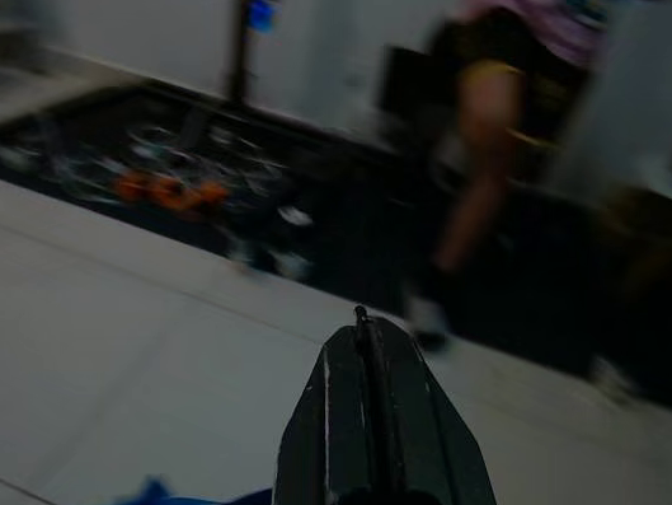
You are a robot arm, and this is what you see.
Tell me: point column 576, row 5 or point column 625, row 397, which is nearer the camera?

point column 576, row 5

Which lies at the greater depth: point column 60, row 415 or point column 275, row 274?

point column 275, row 274

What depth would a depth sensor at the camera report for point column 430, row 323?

about 125.8 centimeters

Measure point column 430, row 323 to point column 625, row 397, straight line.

about 48.3 centimeters

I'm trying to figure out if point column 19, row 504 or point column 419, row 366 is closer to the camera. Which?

point column 419, row 366

